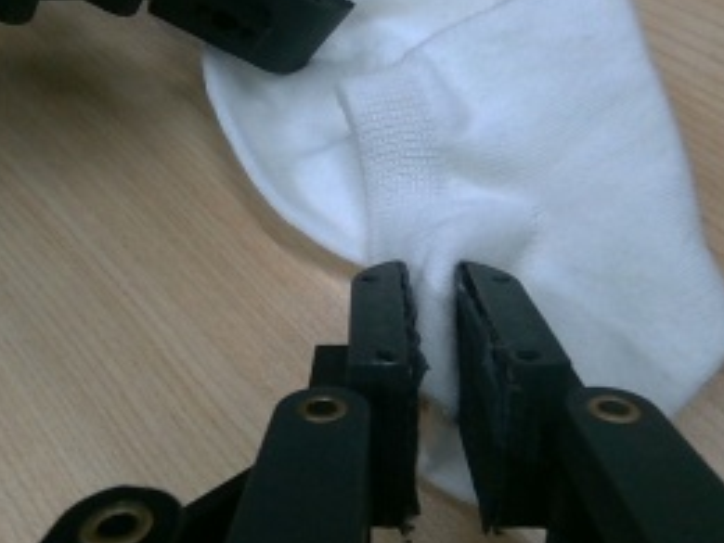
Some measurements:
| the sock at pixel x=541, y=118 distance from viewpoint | 10 centimetres |
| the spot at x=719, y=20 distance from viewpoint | 14 centimetres |
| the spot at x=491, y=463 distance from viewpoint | 8 centimetres |
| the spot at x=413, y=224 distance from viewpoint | 10 centimetres |
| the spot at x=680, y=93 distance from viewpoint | 14 centimetres |
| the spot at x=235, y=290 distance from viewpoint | 13 centimetres |
